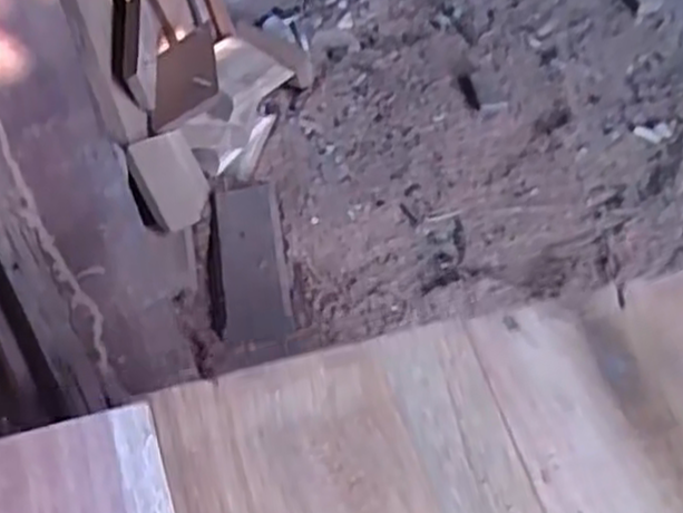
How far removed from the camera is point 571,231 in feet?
4.727

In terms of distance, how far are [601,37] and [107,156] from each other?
100.4cm

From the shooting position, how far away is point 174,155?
1388 mm

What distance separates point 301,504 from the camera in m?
0.474

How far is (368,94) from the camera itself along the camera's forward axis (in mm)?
1545

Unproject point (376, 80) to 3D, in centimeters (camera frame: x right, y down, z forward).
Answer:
(5.8, -30.5, 156.7)

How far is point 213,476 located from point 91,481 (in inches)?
2.60

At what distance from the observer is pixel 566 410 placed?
1.677 feet

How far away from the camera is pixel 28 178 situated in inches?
39.86

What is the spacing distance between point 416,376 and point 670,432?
14.0 cm

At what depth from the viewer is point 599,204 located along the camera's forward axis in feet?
4.797

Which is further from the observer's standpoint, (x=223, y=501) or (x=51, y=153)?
(x=51, y=153)

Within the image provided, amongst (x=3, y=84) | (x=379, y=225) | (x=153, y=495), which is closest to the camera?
(x=153, y=495)

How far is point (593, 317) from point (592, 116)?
1.098 metres

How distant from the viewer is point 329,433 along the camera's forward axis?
0.492 metres

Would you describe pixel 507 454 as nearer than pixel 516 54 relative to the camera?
Yes

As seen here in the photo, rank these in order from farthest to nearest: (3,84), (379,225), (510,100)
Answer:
(510,100), (379,225), (3,84)

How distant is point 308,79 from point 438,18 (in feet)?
1.002

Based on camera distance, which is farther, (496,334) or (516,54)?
(516,54)

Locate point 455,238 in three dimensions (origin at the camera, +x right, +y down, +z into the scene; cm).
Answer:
(17.4, -2.8, 140.2)

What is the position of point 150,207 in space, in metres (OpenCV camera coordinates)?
(-0.301, -0.077, 1.387)

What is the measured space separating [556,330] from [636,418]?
0.064 m

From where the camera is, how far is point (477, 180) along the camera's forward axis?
1.466 metres
